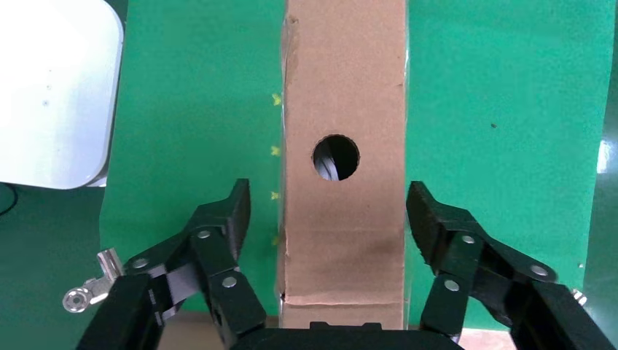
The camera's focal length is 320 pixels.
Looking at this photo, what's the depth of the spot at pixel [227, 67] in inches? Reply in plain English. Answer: The camera depth at the spot at pixel [227, 67] is 15in.
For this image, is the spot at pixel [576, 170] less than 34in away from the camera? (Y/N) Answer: Y.
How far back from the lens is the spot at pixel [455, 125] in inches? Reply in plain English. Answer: The photo places the spot at pixel [455, 125] at a depth of 16in.
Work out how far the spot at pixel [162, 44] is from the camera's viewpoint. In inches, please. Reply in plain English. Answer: The distance from the camera to the spot at pixel [162, 44] comes out to 15in.
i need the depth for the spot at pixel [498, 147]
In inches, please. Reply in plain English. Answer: The spot at pixel [498, 147] has a depth from the camera of 16in.
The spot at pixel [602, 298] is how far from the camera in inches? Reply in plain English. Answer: In camera coordinates, the spot at pixel [602, 298] has a depth of 17in.
